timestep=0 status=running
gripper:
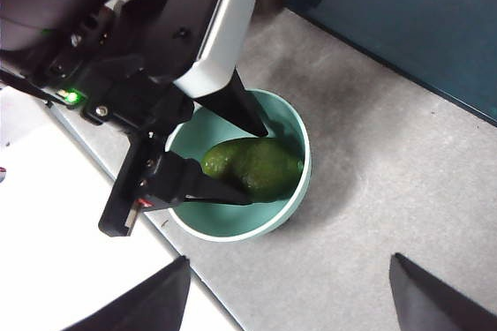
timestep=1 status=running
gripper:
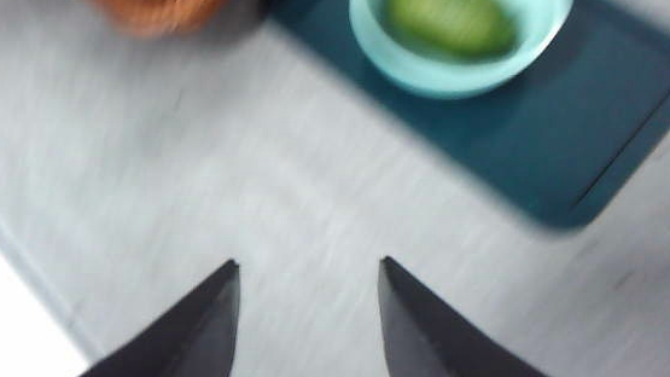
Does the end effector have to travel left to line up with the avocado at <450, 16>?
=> Nope.
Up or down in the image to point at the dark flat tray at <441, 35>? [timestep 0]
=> The gripper should go up.
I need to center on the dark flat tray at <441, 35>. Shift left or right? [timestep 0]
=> Going by the photo, right.
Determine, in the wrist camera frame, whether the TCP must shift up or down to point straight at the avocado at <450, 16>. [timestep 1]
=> Up, in the image.
